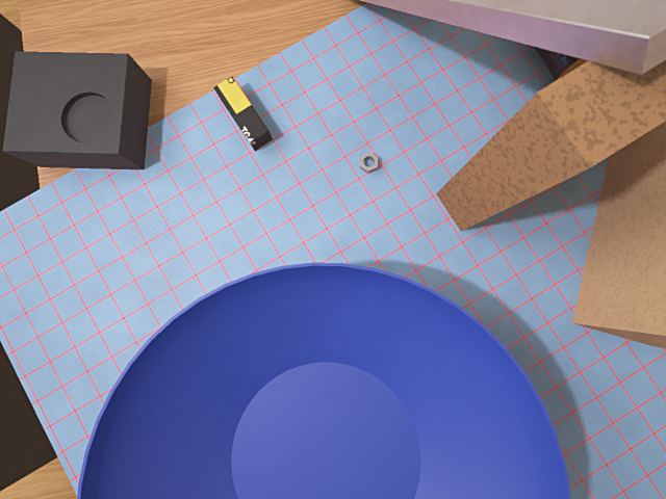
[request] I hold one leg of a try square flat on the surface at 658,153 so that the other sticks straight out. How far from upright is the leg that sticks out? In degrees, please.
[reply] 90
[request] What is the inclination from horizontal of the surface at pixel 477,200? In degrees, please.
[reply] 90
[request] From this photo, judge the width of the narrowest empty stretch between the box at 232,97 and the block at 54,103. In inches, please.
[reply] 2.1
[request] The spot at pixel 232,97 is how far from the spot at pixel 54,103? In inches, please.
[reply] 4.7
